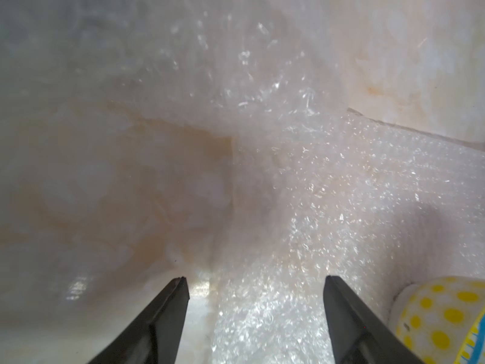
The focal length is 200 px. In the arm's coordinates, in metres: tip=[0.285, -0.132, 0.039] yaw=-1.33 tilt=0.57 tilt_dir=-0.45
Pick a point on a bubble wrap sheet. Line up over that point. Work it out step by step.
Bubble wrap sheet: pixel (362, 200)
Going straight down, the gripper lands at: (236, 268)
Offset right in the image ≈ 0.098 m
Offset up in the image ≈ 0.031 m
Image right, in the arm's axes = (cos(yaw), sin(yaw)) = (cos(-1.33), sin(-1.33)) = (0.238, -0.971)
Image up, in the arm's axes = (-sin(yaw), cos(yaw)) = (0.971, 0.238)
Move = offset right * image right + offset up * image up = 0.098 * (0.238, -0.971) + 0.031 * (0.971, 0.238) = (0.053, -0.088) m
New position = tip + move = (0.285, -0.132) + (0.053, -0.088) = (0.338, -0.220) m
Length of the move = sqrt(0.053^2 + (-0.088)^2) = 0.103 m
Lined up to begin with (within 0.02 m)? 0.103 >= 0.02, so no
